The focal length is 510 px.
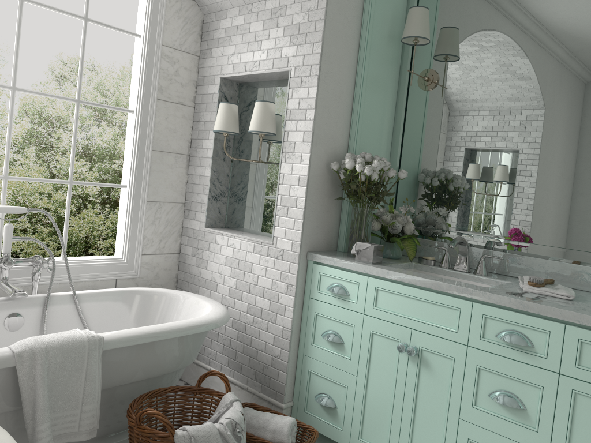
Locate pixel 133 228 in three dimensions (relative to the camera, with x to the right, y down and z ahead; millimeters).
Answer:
(-1137, 198, 3590)

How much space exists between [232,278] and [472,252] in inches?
61.9

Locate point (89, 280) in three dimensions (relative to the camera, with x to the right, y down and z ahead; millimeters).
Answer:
(-1363, 535, 3388)

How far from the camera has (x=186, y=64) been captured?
3.78m

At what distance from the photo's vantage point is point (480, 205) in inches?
124

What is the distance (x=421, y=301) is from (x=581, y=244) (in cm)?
96

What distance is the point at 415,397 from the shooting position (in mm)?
2599

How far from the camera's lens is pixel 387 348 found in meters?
2.73

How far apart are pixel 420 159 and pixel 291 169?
918mm

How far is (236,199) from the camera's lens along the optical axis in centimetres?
376

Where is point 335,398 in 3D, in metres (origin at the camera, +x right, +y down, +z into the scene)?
(0.23, 1.15, 2.94)

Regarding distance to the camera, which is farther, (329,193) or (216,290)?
(216,290)

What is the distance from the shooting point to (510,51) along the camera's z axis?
10.1ft

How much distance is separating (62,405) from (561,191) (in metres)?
2.72

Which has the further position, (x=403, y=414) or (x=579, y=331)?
(x=403, y=414)

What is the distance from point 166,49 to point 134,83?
344mm

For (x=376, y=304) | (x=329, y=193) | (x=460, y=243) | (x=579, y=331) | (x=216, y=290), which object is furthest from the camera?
(x=216, y=290)

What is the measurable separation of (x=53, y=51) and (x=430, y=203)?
6920mm

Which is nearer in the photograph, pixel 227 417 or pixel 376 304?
pixel 227 417

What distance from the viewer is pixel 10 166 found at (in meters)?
7.66

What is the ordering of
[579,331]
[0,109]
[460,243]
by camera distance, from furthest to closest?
1. [0,109]
2. [460,243]
3. [579,331]

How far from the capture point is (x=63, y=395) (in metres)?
2.16

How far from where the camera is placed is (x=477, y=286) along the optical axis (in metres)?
2.50
